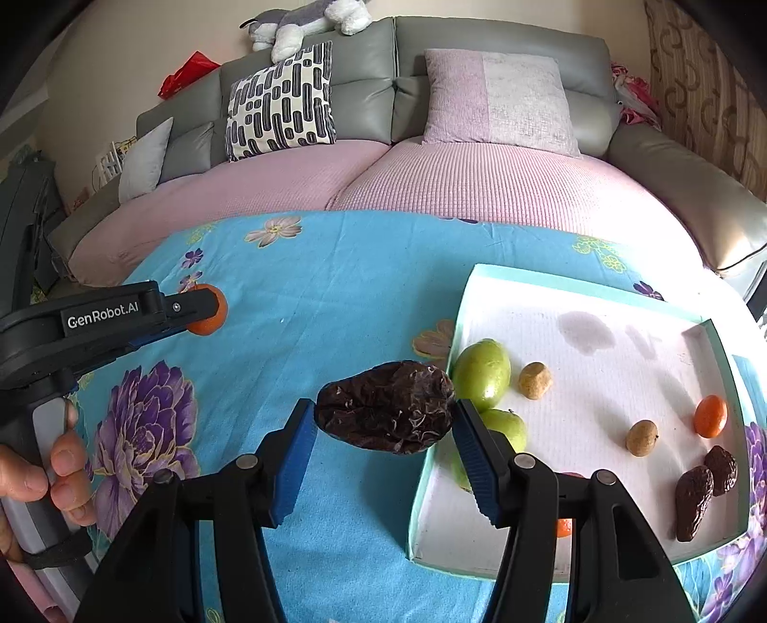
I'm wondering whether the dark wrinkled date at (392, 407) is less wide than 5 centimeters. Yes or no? Yes
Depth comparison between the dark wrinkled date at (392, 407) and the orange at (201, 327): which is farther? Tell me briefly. Probably the orange.
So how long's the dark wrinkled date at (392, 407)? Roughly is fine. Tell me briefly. Looks like 5 centimeters.
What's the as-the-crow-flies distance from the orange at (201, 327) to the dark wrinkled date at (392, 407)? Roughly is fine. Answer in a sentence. They're about 14 centimeters apart.
